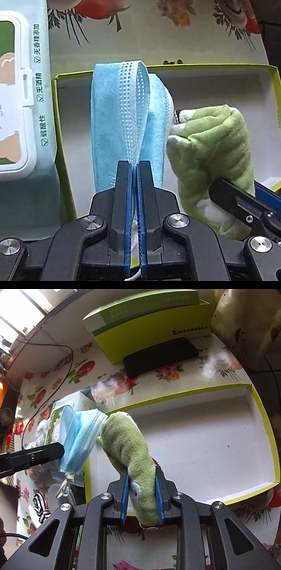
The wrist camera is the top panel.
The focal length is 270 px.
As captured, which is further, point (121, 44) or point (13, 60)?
point (121, 44)

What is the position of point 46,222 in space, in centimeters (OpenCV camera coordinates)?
(-6.3, 5.8, 16.7)

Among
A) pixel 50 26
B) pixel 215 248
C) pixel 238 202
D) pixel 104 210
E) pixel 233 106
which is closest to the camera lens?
pixel 215 248

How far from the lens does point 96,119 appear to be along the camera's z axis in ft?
0.42

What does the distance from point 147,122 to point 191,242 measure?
7.3 cm

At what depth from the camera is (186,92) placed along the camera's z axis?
0.26 m

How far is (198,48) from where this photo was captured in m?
0.28

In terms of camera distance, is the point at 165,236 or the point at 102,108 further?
the point at 102,108

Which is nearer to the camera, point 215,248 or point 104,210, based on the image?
point 215,248

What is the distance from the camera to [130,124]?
125mm

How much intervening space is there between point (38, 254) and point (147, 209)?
40mm

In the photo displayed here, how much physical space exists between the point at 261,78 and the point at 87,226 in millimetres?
318

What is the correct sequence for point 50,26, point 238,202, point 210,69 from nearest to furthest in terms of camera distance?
point 238,202 → point 50,26 → point 210,69

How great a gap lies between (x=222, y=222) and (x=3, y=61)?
180 millimetres

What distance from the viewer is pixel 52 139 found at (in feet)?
0.47

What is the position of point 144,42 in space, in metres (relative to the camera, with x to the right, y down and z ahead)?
(0.004, -0.095, 0.246)

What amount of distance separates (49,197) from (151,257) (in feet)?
0.32

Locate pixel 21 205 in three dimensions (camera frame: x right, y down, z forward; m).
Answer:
(-0.071, 0.041, 0.147)

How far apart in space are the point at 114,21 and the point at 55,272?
8.86 inches

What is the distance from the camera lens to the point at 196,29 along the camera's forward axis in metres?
0.28

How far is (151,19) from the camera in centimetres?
25.2

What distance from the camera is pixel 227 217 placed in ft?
0.60

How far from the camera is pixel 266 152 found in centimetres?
33.0
